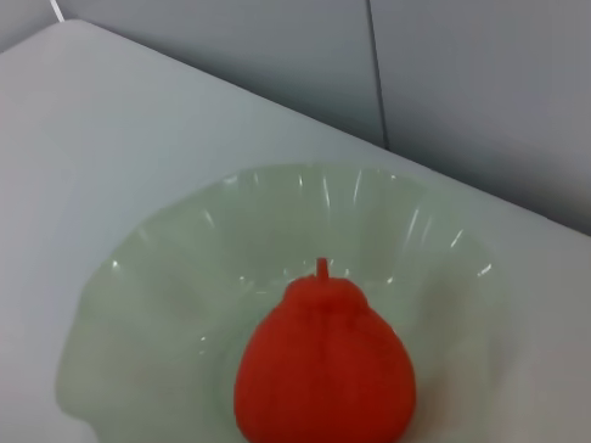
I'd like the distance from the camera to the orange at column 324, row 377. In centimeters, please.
31 centimeters.
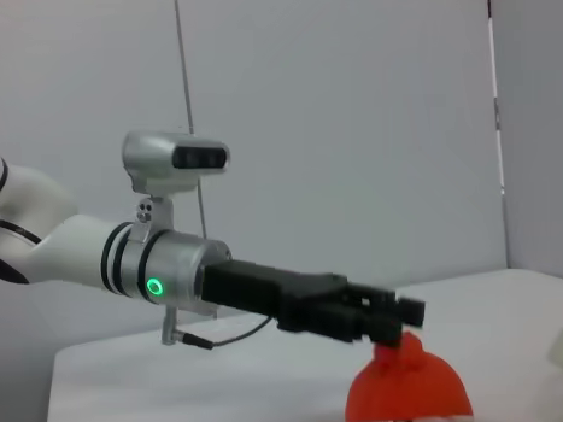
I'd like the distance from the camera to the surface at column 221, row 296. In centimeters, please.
56 centimeters.
